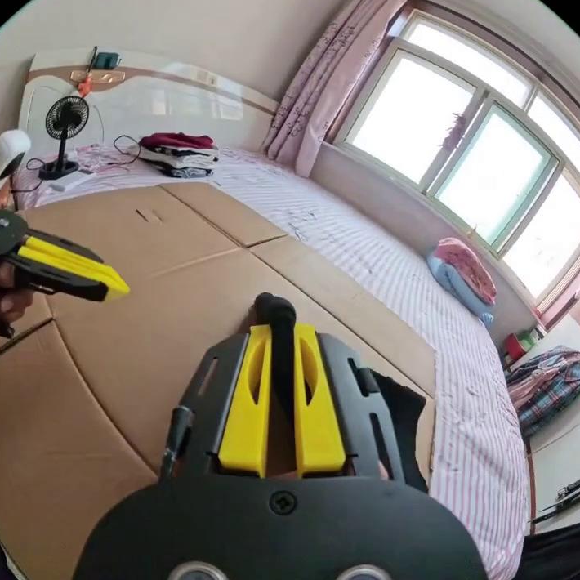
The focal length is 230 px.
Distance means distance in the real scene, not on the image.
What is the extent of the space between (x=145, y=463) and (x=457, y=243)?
6.627 ft

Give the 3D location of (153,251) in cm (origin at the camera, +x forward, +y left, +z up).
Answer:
(48.0, 31.8, 10.0)

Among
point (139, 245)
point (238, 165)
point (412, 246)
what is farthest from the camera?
point (412, 246)

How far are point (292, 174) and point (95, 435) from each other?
2.182m

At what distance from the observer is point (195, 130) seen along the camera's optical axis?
1.417m

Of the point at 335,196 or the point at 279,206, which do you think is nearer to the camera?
the point at 279,206

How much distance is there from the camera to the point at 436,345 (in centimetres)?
78.3

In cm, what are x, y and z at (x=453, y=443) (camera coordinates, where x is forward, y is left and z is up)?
(42.6, -44.8, -39.0)

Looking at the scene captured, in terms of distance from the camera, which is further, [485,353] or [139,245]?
[485,353]

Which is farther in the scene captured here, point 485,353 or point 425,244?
point 425,244

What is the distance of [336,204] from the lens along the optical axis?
177.9cm

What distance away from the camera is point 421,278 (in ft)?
4.433

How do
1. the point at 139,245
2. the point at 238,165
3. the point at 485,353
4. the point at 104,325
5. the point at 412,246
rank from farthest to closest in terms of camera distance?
the point at 412,246 → the point at 238,165 → the point at 485,353 → the point at 139,245 → the point at 104,325

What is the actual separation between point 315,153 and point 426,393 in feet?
7.139

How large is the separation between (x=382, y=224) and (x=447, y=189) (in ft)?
2.671

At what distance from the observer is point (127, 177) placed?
757 mm

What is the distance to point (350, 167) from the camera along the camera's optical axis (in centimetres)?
201.1

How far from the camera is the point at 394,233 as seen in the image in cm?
203.1

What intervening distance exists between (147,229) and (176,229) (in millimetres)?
80

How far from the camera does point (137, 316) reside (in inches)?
13.00

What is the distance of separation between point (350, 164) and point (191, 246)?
1994mm

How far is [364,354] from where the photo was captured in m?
0.513

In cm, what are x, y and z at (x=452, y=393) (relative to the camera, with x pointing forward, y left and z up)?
(58.8, -53.8, -31.7)
